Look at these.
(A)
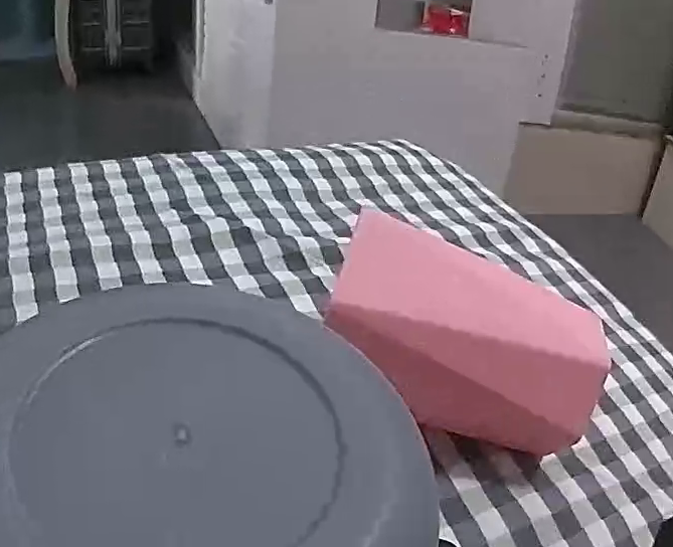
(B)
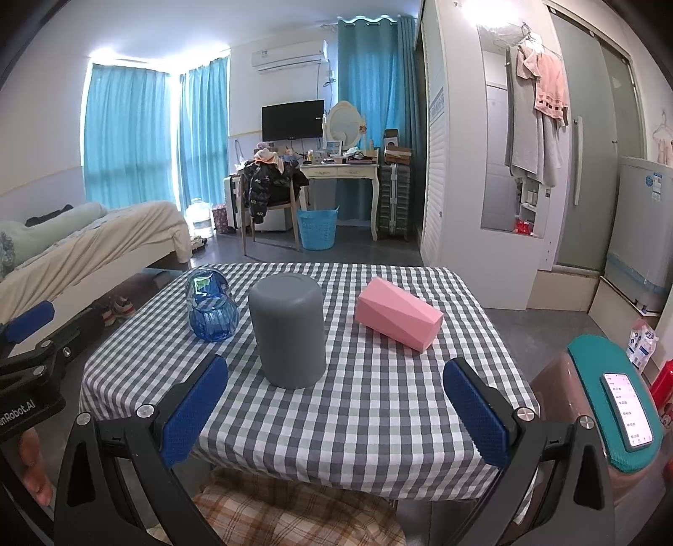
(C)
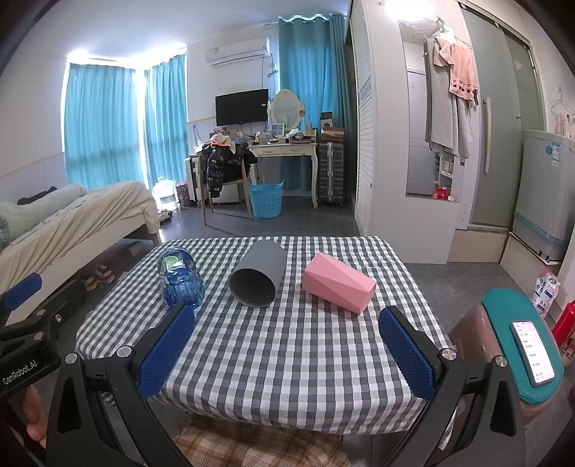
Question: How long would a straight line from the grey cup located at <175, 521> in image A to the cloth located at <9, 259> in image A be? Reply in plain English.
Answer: Just about 9.3in.

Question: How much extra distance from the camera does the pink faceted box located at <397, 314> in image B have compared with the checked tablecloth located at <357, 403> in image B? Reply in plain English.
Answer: My estimate is 2.3in.

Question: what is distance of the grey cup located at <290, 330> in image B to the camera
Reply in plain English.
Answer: The grey cup located at <290, 330> in image B sits about 8.6in away.

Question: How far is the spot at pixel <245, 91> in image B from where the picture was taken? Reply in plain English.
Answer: It's about 94.6in away.

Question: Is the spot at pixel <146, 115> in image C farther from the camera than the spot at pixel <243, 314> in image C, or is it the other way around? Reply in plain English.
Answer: The spot at pixel <146, 115> in image C, by depth.

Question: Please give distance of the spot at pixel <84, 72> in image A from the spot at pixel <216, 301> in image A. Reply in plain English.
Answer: Roughly 91.2in in a straight line.

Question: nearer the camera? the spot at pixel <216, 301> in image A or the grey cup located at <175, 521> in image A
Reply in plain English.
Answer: The grey cup located at <175, 521> in image A is in front.

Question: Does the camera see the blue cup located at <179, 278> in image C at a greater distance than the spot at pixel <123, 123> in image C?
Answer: no

